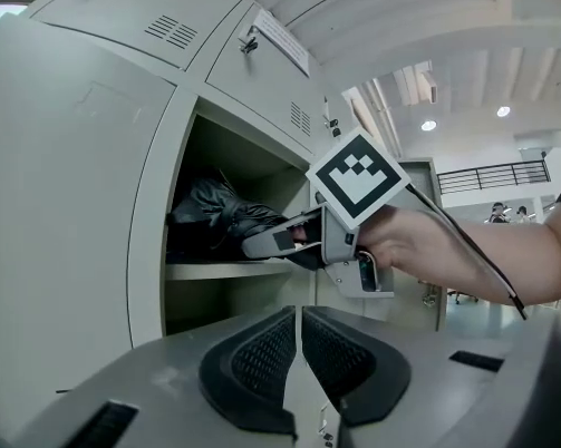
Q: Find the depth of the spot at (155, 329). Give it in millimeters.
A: 125
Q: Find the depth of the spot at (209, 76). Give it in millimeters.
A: 183
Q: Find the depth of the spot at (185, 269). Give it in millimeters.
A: 197
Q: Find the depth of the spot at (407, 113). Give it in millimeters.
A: 3799
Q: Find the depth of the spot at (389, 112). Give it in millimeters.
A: 3829
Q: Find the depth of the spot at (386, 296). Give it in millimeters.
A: 151
